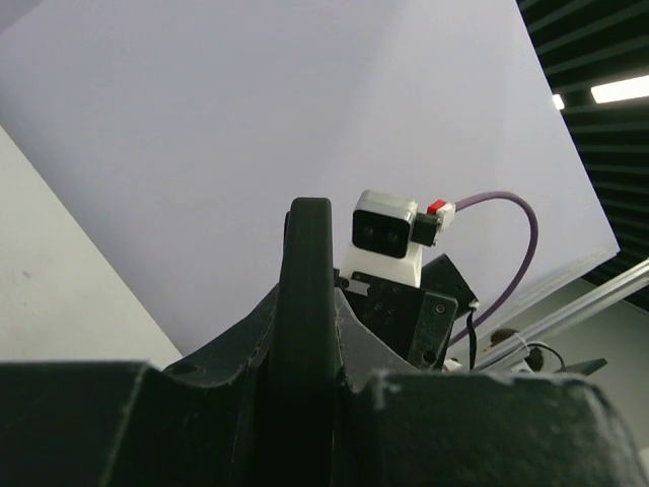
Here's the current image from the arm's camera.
Looking through the camera, the spot at pixel (x=97, y=95) is about 74cm away.
The spot at pixel (x=390, y=103) has a depth from the camera of 80cm.
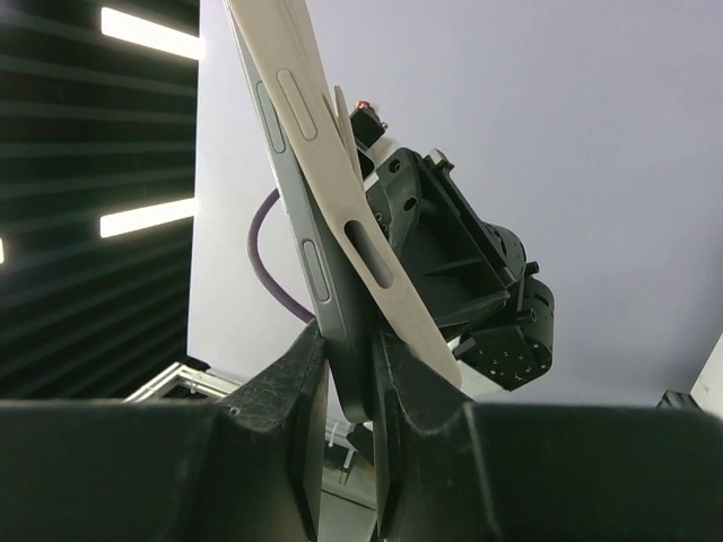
Looking through the camera, the spot at pixel (x=464, y=339) is about 35cm away.
The spot at pixel (x=144, y=211) has a depth from the camera of 229cm.
